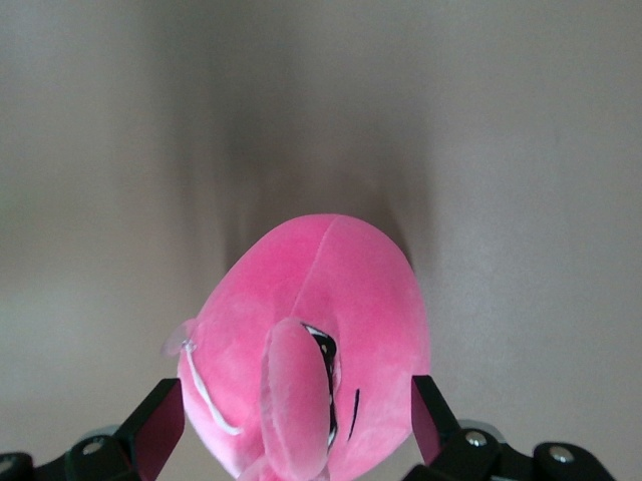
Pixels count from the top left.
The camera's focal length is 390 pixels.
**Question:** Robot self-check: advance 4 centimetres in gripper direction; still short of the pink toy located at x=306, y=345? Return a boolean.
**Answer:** False

